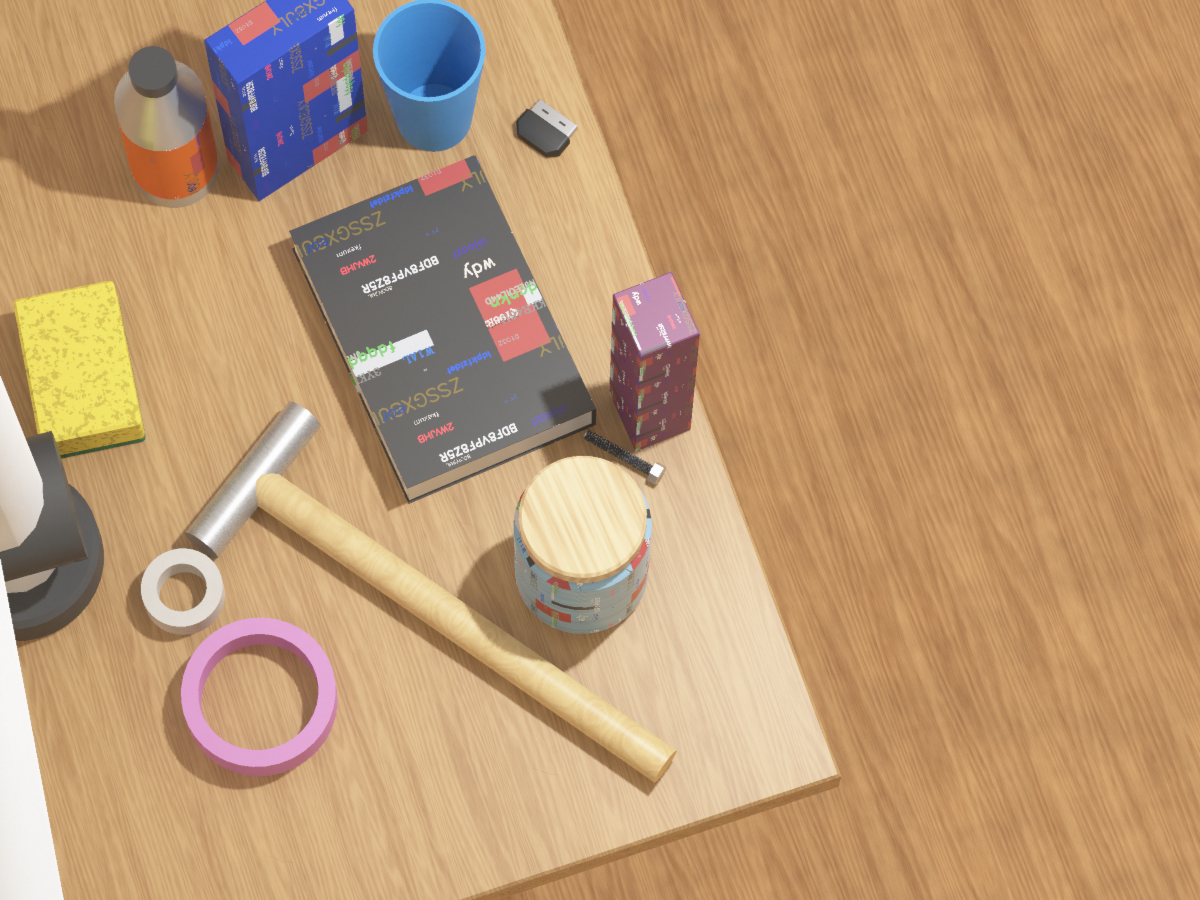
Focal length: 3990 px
- What is the depth value of the sponge near [80, 368]?
A) 2.58 metres
B) 3.91 metres
- A)
- Between the book near [442, 329] and the surface at [1019, 522], which is nearer the lens?
A) the book near [442, 329]
B) the surface at [1019, 522]
- A)
- At what distance from the camera does the surface at [468, 882] appear?
A) 1.19 metres
B) 2.51 metres
- B)
- distance from camera to the cup near [430, 71]?
A) 11.91 metres
B) 2.66 metres
C) 1.26 metres
D) 5.63 metres
- B)
- 6 metres — is the jar near [582, 544] closer than that to the camera?
A) No
B) Yes
- B)
- So how far away from us is the surface at [578, 710] in this picture?
A) 4.12 metres
B) 1.54 metres
C) 0.94 metres
D) 2.52 metres
- D)
- I'm wondering how far the surface at [1019, 522] is from the cup near [430, 71].
A) 1.03 metres
B) 0.49 metres
- A)
- which of the surface at [1110, 770] and the surface at [447, 383] does the camera see from farther away
A) the surface at [1110, 770]
B) the surface at [447, 383]
- A)
